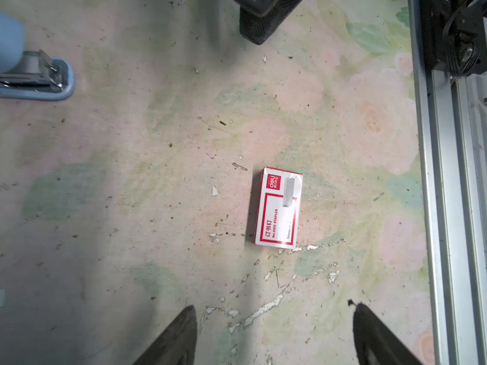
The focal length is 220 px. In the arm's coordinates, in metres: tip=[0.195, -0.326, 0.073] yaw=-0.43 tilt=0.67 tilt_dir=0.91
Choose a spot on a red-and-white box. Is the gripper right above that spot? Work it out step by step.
Red-and-white box: pixel (280, 186)
Going straight down, the gripper lands at: (254, 282)
Gap right in the picture ≈ 0.016 m
Gap up in the picture ≈ 0.065 m
Picture right, in the arm's axes = (cos(yaw), sin(yaw)) = (cos(-0.43), sin(-0.43)) = (0.909, -0.417)
Picture up, in the arm's axes = (-sin(yaw), cos(yaw)) = (0.417, 0.909)
Move = gap right × picture right + gap up × picture up = 0.016 × (0.909, -0.417) + 0.065 × (0.417, 0.909) = (0.042, 0.052) m
Goal = tip + move = (0.195, -0.326) + (0.042, 0.052) = (0.237, -0.274) m
Distance to move = √(0.042² + 0.052²) = 0.067 m
Lined up (within 0.02 m)? 0.067 ≥ 0.02, so no
